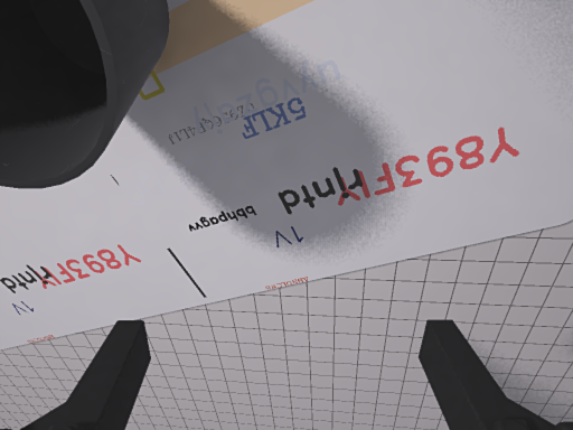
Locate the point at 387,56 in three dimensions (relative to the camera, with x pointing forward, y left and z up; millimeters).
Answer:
(170, -45, 70)

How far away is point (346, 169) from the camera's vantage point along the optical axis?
20.5cm

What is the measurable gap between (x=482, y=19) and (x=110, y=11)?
0.14 m

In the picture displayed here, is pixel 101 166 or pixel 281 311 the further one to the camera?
pixel 281 311

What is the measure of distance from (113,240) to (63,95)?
0.11m

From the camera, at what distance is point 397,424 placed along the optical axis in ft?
1.17

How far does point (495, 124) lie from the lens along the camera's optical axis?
0.18m

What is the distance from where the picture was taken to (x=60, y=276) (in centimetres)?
28.2

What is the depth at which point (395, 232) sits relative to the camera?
225 mm

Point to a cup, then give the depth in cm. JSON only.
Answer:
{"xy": [71, 81], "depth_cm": 17.5}

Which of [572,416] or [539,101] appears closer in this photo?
[539,101]

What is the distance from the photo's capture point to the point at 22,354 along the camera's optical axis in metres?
0.36

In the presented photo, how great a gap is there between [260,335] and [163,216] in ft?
0.41

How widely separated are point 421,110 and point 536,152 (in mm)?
62

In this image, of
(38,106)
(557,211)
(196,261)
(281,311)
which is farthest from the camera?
(281,311)

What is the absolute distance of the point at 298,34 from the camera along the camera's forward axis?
16.8cm

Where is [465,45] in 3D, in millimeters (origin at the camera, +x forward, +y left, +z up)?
(164, -76, 72)

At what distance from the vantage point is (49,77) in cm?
17.0
